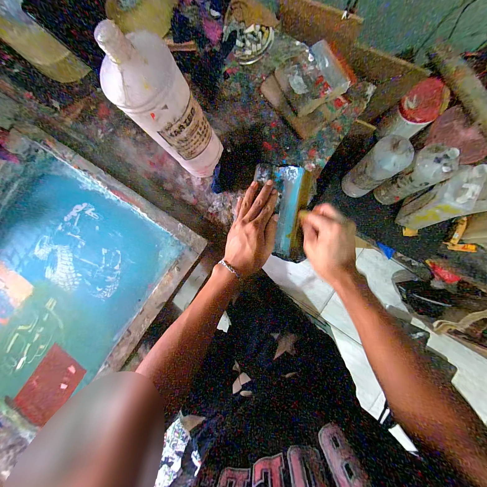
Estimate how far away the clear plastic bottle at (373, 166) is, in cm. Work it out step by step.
Edges: (341, 187), (411, 142)
Physical span ≈ 21.3 cm
Apparent span = √((411 - 341)² + (187 - 142)²) = 83 px
Focal length ≈ 210 px
Distance = focal length × physical span / apparent span = 210 × 21.3 / 83 = 53.9 cm
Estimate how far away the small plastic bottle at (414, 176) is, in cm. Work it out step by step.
Edges: (373, 194), (459, 151)
Physical span ≈ 24.0 cm
Apparent span = √((459 - 373)² + (194 - 151)²) = 96 px
Distance = focal length × physical span / apparent span = 210 × 24.0 / 96 = 52.5 cm
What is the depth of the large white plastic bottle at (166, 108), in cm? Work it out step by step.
Edges: (107, 19), (195, 177)
Physical span ≈ 24.6 cm
Apparent span = √((195 - 107)² + (177 - 19)²) = 181 px
Distance = focal length × physical span / apparent span = 210 × 24.6 / 181 = 28.5 cm
